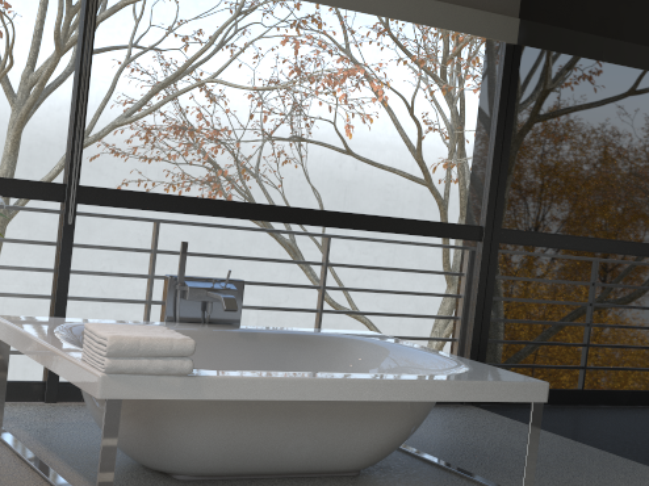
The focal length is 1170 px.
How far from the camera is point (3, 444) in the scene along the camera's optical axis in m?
4.77

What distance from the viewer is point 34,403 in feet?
18.5

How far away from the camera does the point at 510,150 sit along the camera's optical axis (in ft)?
22.8

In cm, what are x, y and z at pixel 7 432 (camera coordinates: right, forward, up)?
(-134, 490, -80)

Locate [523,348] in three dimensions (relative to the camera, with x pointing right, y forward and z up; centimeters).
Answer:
(114, 672, -60)

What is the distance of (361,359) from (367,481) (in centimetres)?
78

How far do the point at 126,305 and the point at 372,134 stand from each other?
2327 mm

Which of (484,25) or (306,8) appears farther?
(306,8)

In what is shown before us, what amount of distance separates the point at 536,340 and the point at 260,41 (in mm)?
2810

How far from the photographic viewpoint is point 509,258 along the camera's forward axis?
271 inches

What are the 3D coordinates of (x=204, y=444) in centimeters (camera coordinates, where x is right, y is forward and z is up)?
(-45, 438, -76)

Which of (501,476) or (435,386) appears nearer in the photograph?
(435,386)

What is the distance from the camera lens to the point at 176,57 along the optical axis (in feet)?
24.7

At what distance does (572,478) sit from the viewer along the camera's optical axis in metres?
5.39

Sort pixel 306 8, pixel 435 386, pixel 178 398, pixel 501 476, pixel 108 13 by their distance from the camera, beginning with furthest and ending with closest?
1. pixel 108 13
2. pixel 306 8
3. pixel 501 476
4. pixel 435 386
5. pixel 178 398

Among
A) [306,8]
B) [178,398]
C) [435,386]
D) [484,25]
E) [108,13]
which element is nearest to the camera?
[178,398]

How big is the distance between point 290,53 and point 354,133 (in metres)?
0.75

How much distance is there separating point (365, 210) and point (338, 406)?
389 cm

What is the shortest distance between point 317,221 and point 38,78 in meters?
12.8

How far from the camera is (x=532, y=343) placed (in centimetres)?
666

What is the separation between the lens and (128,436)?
4.40 meters

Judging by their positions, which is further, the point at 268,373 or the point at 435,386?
the point at 435,386

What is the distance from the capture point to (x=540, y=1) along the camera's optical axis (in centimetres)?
681
